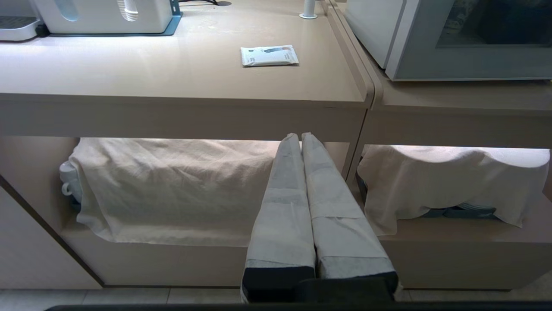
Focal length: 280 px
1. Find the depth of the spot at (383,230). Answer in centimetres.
90.3 centimetres
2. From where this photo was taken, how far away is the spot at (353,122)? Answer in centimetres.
56.2 centimetres
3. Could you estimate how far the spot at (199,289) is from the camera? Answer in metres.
1.145 metres
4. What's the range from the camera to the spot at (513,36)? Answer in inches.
22.9 inches
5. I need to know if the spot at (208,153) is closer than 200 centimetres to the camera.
yes
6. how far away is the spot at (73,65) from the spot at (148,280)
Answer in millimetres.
835 millimetres
